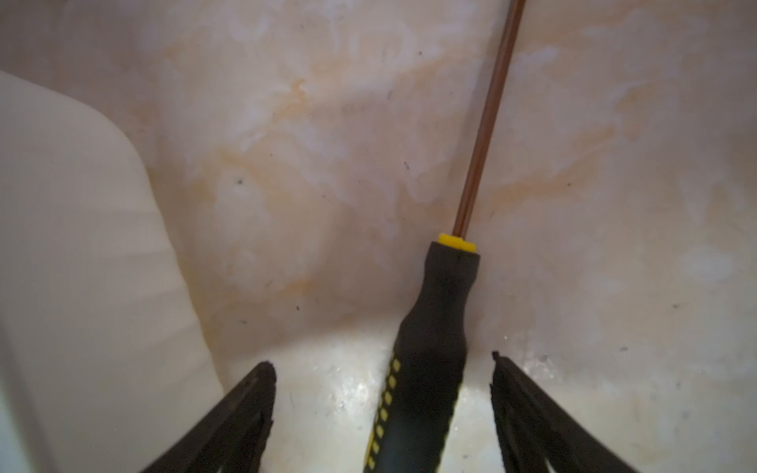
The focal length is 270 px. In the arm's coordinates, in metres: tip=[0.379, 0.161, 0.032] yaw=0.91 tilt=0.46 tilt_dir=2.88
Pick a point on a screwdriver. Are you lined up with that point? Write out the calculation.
Screwdriver: at (427, 362)
Going straight down, the gripper lands at: (377, 382)
Error right in the picture ≈ 0.017 m
Error up in the picture ≈ 0.012 m
Picture right, in the arm's axes = (cos(yaw), sin(yaw)) = (cos(0.91), sin(0.91)) = (0.614, 0.790)
Picture up, in the arm's axes = (-sin(yaw), cos(yaw)) = (-0.790, 0.614)
Move = error right * picture right + error up * picture up = 0.017 * (0.614, 0.790) + 0.012 * (-0.790, 0.614) = (0.001, 0.021) m
New position = tip + move = (0.379, 0.161) + (0.001, 0.021) = (0.380, 0.182) m
Length of the move = sqrt(0.001^2 + 0.021^2) = 0.021 m
Lined up (within 0.02 m)? 0.021 >= 0.02, so no
